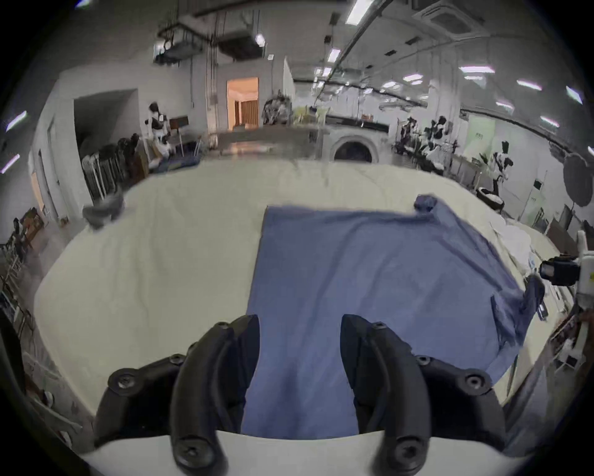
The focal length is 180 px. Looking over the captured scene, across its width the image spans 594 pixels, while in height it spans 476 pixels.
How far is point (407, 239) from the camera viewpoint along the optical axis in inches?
13.92

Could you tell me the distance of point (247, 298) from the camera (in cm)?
23.7

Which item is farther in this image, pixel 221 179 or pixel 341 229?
pixel 221 179

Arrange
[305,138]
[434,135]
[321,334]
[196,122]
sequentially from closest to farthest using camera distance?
[321,334]
[305,138]
[434,135]
[196,122]

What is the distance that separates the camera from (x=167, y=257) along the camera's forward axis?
0.926 ft

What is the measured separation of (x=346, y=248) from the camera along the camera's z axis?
12.92 inches

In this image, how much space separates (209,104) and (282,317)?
21.467 feet

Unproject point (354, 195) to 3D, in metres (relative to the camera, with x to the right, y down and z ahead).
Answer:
(0.178, -0.136, 0.523)

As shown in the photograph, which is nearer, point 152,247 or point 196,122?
point 152,247

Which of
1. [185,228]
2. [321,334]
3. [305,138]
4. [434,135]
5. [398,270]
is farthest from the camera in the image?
[434,135]

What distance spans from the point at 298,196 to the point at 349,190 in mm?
179

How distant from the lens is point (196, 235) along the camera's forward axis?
335 mm

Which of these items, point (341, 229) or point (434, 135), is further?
point (434, 135)

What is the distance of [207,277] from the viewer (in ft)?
0.85

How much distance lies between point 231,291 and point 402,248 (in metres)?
0.34

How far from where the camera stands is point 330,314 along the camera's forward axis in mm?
226

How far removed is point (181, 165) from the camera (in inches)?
29.20

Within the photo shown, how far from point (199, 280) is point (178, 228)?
178mm

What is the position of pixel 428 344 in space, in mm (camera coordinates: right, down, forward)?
(189, 153, 177)

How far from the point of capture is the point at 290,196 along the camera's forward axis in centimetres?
49.0

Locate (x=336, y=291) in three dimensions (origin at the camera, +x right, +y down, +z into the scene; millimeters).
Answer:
(59, 79, 255)

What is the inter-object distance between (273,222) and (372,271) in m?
0.22

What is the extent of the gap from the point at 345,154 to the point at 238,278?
146.6 centimetres
